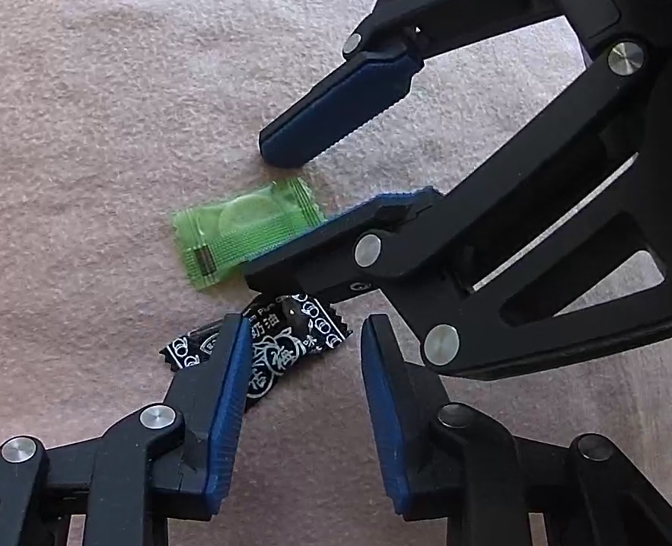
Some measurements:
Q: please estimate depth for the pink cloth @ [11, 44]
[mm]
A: 126 millimeters.
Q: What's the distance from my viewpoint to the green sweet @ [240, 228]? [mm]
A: 137 millimeters.
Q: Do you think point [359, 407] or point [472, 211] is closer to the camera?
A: Point [472, 211].
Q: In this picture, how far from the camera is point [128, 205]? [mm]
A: 132 millimeters.
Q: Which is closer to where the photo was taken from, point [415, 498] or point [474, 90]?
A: Point [415, 498].
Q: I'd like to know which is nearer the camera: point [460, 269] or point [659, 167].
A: Point [659, 167].
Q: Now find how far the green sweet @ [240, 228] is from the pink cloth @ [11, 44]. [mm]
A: 113 millimeters.
